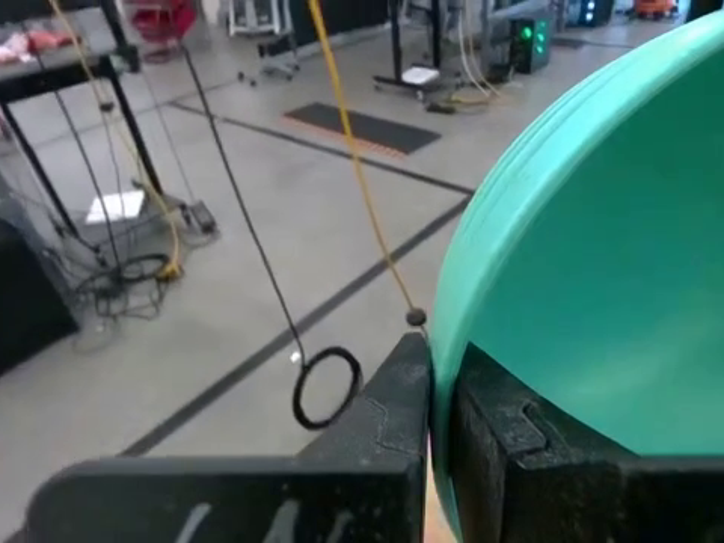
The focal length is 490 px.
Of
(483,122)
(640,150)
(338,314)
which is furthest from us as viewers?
(483,122)

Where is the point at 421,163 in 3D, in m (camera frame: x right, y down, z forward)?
(0.391, -0.701, 3.166)

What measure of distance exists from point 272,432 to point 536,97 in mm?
3461

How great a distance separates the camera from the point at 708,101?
106 mm

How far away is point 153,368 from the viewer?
196.3 centimetres

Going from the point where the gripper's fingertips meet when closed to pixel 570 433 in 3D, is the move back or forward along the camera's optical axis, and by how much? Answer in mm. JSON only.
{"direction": "back", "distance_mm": 46}

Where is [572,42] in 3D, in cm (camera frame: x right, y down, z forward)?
(222.8, -241.9, 502.0)

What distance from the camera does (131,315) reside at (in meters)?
2.249

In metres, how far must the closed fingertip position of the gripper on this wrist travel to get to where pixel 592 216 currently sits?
0.056

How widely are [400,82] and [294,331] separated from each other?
304.3cm

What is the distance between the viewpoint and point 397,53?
4200 millimetres

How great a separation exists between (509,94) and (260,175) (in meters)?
2.217

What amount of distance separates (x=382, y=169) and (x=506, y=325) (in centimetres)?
309.8

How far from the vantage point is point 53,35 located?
7.011 feet

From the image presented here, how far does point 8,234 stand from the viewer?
1892mm

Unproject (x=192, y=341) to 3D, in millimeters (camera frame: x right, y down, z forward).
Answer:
(-699, 291, 2067)

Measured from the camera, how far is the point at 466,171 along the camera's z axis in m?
3.001

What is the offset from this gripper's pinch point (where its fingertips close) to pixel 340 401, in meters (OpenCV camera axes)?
(-0.089, 0.421, 1.549)

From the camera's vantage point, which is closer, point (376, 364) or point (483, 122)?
point (376, 364)

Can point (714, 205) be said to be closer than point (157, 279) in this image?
Yes

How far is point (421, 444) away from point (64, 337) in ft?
8.152

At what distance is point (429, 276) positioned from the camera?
2221 millimetres

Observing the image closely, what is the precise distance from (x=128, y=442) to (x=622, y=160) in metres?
1.899

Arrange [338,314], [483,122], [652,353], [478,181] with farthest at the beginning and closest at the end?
[483,122]
[478,181]
[338,314]
[652,353]

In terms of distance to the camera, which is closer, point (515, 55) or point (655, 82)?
point (655, 82)

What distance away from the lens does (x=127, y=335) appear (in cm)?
213.9

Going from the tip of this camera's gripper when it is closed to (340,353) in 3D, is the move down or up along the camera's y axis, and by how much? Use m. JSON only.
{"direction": "down", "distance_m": 0.252}
